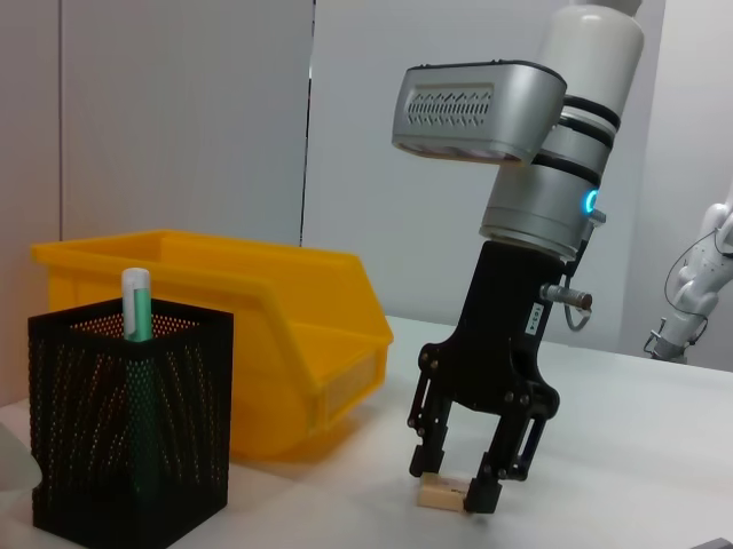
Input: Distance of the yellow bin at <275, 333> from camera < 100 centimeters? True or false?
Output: true
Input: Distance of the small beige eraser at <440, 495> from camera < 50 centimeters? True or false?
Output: true
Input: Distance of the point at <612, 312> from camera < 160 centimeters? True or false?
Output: true
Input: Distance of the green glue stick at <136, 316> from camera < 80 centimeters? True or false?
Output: true
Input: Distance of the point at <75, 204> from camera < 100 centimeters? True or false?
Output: true
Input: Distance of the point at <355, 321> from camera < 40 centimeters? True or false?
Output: false
